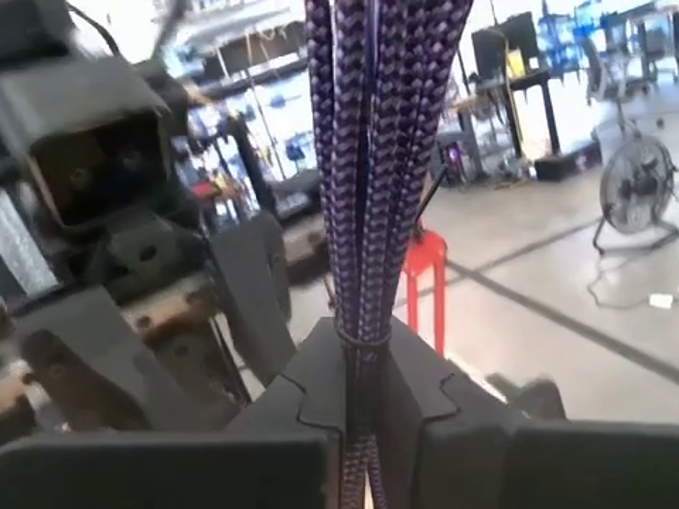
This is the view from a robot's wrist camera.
distance from camera to point column 0, row 296 (metres)? Its depth is about 4.44m.
Which is nearer to the camera, would you say: point column 109, row 99 or point column 601, row 338? Point column 109, row 99 is the nearer one.
Report the depth value at point column 555, row 24. Use metres. I'd say 4.63m.
What's the distance to point column 108, row 122 from the camera position (metres)? About 0.14m.
If I'm looking through this camera, how far away is point column 634, row 219 (metres)? It's 2.76m away.
Are the camera and point column 519, row 246 separated by more than 2m? True or false? True.
